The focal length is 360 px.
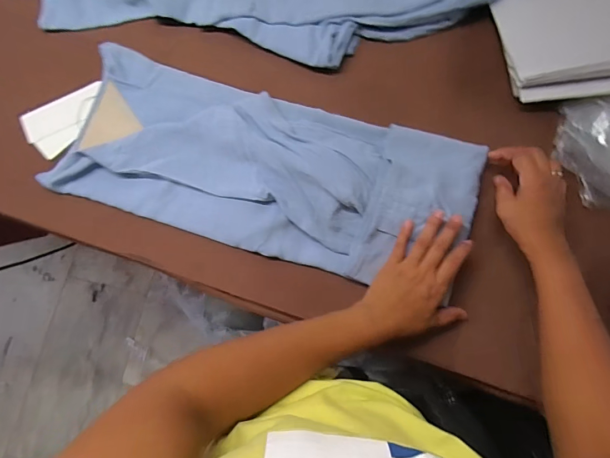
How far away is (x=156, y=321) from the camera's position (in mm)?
1337

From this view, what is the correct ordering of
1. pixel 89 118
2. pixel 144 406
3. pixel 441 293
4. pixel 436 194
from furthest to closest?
1. pixel 89 118
2. pixel 436 194
3. pixel 441 293
4. pixel 144 406

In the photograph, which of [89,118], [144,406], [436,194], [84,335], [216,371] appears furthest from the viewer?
[84,335]

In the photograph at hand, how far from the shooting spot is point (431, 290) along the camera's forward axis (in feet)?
1.327

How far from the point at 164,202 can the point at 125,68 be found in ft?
0.666

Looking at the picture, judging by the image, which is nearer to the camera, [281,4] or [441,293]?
[441,293]

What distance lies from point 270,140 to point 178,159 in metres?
0.124

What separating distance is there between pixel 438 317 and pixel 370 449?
233 mm

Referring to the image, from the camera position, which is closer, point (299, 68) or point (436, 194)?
point (436, 194)

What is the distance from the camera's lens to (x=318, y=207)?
1.475 feet

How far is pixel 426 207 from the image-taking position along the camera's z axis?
44.5 centimetres

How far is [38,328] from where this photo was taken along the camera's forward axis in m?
1.351

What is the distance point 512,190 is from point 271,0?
415mm

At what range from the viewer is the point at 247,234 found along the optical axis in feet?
1.503

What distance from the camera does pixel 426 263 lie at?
0.411 metres

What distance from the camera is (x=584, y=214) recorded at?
46.1 cm

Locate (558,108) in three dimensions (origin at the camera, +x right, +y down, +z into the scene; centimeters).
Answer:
(34.2, -16.2, 49.1)

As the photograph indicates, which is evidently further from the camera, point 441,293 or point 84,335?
point 84,335

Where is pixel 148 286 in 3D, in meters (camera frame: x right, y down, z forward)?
(-0.578, 0.212, 1.343)

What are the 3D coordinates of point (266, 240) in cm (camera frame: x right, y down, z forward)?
(-4.9, 1.4, 45.9)

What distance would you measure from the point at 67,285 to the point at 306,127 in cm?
130.8

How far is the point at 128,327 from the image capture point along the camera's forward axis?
4.339 feet
